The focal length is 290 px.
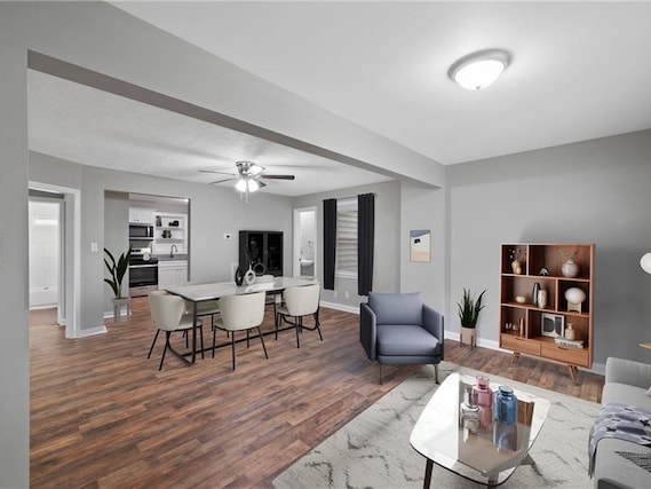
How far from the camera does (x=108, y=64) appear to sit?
53.8 inches

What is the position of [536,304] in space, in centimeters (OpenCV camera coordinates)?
(241, 68, 346)

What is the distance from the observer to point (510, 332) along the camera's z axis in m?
3.69

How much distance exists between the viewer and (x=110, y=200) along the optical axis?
533cm

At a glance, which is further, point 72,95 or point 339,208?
point 339,208

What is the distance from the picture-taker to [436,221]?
445 centimetres

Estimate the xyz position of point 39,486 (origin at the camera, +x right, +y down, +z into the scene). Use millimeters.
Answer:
(-1652, 1391, 1633)

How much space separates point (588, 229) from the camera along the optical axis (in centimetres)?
338

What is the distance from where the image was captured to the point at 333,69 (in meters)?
1.94

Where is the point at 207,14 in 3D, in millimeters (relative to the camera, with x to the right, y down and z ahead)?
(-597, -1156, 1455)

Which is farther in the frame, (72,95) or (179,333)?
(179,333)

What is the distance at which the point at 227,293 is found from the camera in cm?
348

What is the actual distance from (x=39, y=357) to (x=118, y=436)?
2.33 m

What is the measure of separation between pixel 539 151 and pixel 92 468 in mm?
5117

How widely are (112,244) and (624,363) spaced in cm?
700

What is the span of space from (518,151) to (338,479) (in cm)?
401

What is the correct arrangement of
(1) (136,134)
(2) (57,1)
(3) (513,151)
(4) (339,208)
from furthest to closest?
(4) (339,208) → (3) (513,151) → (1) (136,134) → (2) (57,1)

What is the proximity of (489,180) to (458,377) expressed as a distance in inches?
109

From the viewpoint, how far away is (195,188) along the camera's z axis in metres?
5.55

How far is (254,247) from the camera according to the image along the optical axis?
6.44 meters

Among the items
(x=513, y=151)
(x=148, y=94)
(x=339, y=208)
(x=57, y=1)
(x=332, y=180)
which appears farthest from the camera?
(x=339, y=208)

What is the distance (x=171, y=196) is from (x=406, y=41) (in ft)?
15.8
